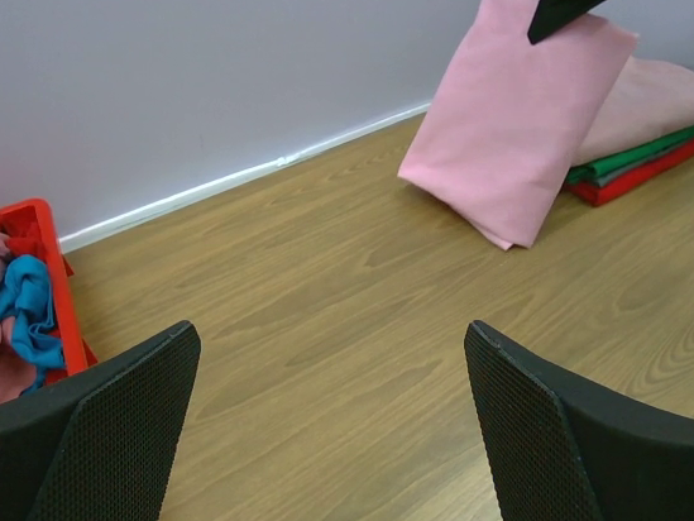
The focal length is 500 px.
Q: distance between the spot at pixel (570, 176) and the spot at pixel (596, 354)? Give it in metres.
I get 0.253 metres.
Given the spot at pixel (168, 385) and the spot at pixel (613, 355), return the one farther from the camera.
I'd go with the spot at pixel (613, 355).
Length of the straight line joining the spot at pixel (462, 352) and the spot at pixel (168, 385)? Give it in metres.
Best guess: 0.400 metres.
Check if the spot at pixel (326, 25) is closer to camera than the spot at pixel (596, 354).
Nope
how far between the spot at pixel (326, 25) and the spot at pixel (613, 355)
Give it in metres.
About 0.540 metres, straight-line.
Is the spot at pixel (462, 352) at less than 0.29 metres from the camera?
Nope
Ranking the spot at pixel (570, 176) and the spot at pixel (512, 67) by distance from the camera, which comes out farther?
That would be the spot at pixel (570, 176).
